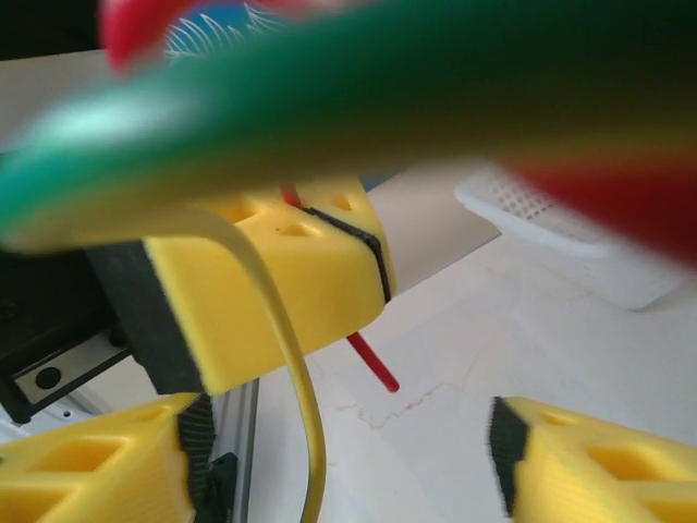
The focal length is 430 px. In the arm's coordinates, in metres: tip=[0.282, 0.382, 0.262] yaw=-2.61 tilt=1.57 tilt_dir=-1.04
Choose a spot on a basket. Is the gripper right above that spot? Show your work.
Basket: at (630, 277)
Spot straight below the gripper: (352, 414)
Gap right in the image ≈ 0.147 m
Gap up in the image ≈ 0.227 m
Image right, in the arm's axes = (cos(yaw), sin(yaw)) = (cos(-2.61), sin(-2.61)) = (-0.862, -0.507)
Image up, in the arm's axes = (-sin(yaw), cos(yaw)) = (0.507, -0.862)
Move = gap right · image right + gap up · image up = 0.147 · (-0.862, -0.507) + 0.227 · (0.507, -0.862) = (-0.012, -0.270) m
New position = tip + move = (0.282, 0.382) + (-0.012, -0.270) = (0.270, 0.112) m
Length of the move = √((-0.012)² + (-0.270)²) = 0.270 m
Lined up (within 0.02 m)? 0.270 ≥ 0.02, so no
